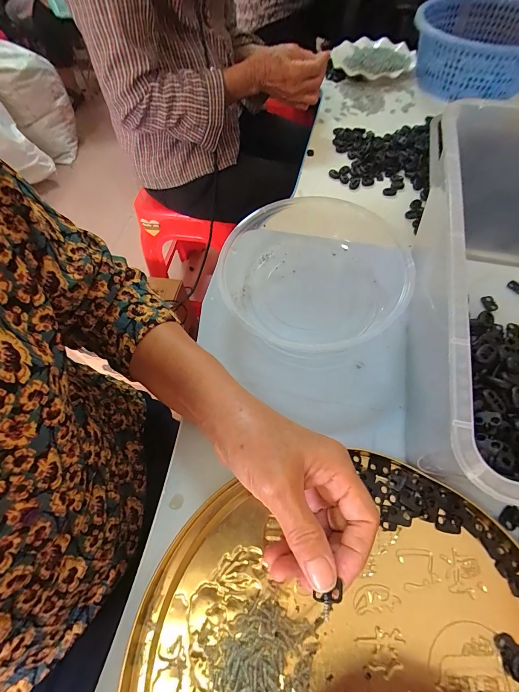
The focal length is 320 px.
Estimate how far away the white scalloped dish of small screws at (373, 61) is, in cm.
76.3
